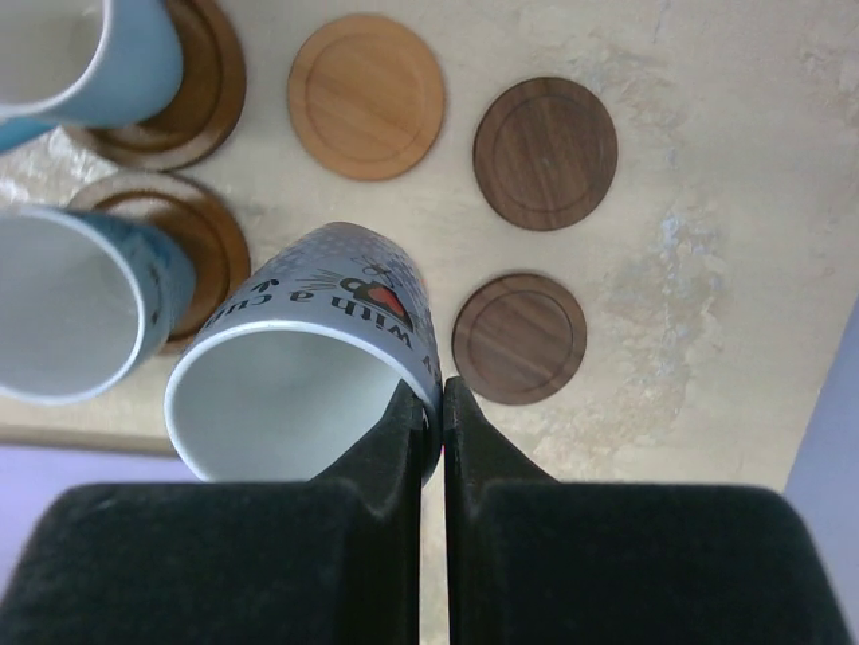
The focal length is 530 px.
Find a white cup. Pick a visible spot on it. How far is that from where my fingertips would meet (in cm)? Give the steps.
Where the fingertips would meet: at (434, 385), depth: about 15.0 cm
White cup: at (97, 288), depth: about 29.5 cm
Ahead = object depth - fingertip depth = 29.5 - 15.0 = 14.5 cm
Right of the fingertips: about -19.2 cm
Down from the fingertips: about -3.9 cm
Distance = sqrt(ahead^2 + right^2 + down^2) = sqrt(14.5^2 + (-19.2)^2 + (-3.9)^2) = 24.4 cm
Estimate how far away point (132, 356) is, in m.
0.22
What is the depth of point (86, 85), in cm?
19.6
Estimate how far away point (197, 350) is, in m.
0.12
